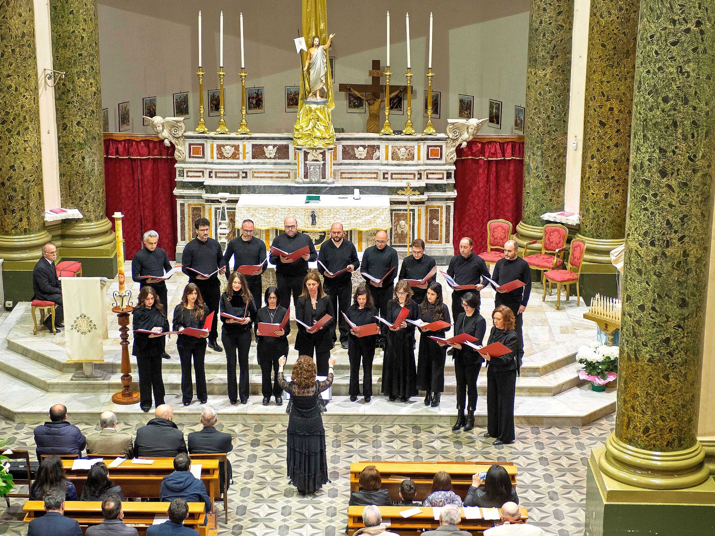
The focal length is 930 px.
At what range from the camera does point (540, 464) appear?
893cm

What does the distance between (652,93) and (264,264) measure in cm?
535

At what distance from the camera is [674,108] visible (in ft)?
21.4

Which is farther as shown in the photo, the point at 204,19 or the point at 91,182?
the point at 204,19

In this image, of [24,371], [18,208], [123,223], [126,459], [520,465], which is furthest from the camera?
[123,223]

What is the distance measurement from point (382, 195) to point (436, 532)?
355 inches

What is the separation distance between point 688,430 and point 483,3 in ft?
37.8

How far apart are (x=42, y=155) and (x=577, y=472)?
880 cm

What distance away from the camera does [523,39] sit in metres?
16.5

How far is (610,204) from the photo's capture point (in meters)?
12.6

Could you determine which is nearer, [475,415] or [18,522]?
[18,522]

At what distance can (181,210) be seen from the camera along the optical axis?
593 inches

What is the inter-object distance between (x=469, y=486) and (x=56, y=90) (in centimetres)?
916

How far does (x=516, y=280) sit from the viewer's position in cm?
1009

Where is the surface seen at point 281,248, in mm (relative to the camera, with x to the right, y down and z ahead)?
(-870, -223, 10686)

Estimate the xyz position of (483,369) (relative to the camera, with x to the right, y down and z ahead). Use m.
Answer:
(1.46, 1.18, 10.78)

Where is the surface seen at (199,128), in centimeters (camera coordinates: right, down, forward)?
(-257, -227, 1512)

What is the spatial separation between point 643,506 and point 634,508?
0.06 m

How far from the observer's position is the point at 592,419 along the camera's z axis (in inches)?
395

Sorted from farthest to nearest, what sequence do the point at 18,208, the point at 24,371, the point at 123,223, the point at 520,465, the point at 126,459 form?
the point at 123,223 > the point at 18,208 > the point at 24,371 > the point at 520,465 > the point at 126,459

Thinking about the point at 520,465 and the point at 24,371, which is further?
the point at 24,371

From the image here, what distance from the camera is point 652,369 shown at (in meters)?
6.83

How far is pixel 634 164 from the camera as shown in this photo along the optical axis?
6.83 metres
